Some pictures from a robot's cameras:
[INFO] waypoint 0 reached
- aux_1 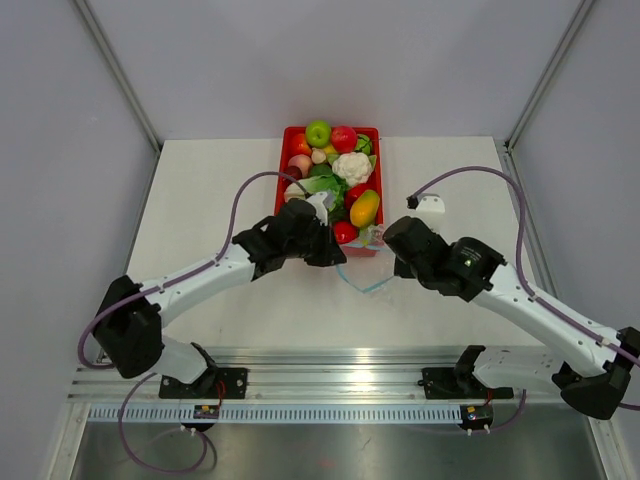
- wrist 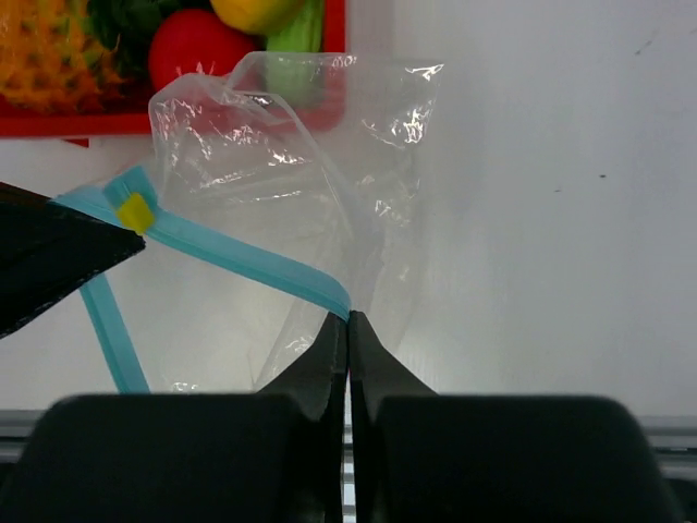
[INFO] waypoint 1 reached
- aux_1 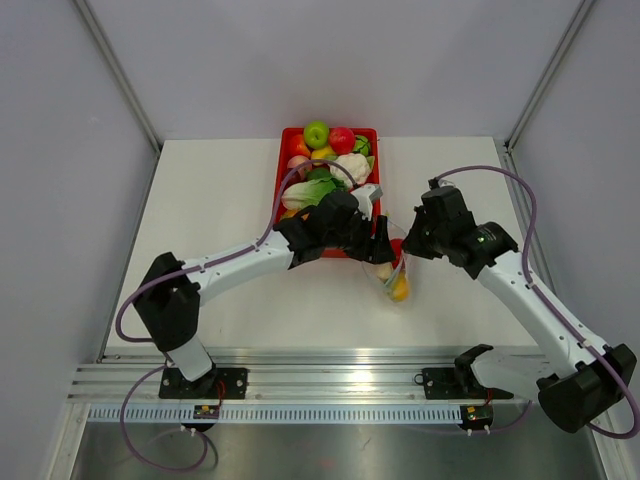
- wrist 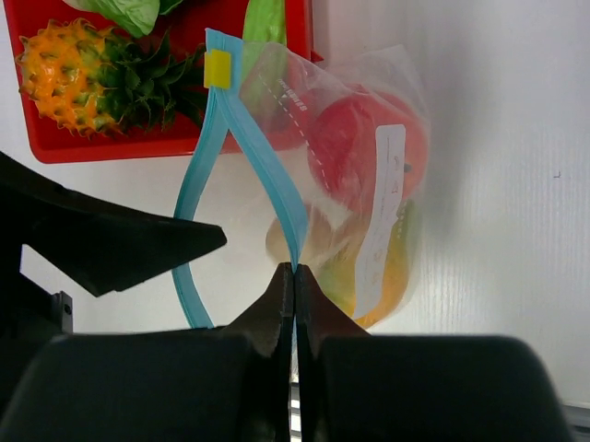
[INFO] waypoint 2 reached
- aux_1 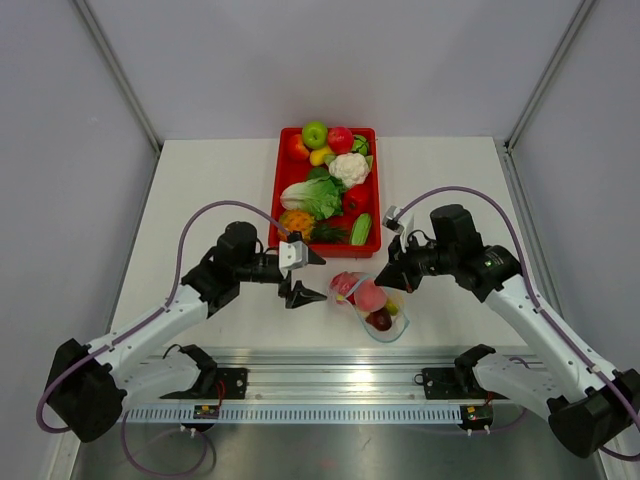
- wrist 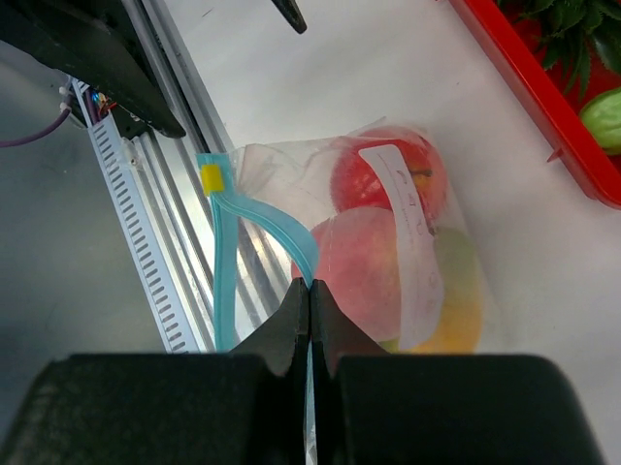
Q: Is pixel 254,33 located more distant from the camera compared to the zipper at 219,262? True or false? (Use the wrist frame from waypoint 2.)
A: true
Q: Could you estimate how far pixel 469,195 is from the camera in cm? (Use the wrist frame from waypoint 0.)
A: Around 35.3 cm.
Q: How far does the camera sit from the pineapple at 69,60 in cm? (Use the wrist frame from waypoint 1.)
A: About 29.1 cm.
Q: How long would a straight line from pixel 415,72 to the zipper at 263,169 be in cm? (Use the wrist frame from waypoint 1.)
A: Estimated: 21.4 cm.
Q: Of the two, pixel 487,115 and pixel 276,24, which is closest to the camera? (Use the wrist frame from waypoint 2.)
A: Looks like pixel 487,115.
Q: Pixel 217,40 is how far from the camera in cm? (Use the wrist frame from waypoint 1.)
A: Maybe 14.4 cm.
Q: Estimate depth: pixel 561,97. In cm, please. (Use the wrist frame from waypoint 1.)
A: Estimated at 26.1 cm.
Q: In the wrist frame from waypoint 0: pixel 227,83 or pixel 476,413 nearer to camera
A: Pixel 476,413 is nearer.
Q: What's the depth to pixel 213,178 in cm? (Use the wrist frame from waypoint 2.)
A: Somewhere near 18.5 cm.
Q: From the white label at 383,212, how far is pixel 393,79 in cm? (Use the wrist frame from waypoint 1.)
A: About 12.6 cm, straight-line.
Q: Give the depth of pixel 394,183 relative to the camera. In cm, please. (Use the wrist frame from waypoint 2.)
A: I'd say 20.3 cm.
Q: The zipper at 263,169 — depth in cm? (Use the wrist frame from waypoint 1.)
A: It's 13.6 cm away.
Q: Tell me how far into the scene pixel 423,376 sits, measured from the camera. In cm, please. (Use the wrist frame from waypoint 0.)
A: I'd estimate 36.6 cm.
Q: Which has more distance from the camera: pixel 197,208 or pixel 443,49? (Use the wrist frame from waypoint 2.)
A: Pixel 197,208 is further away.
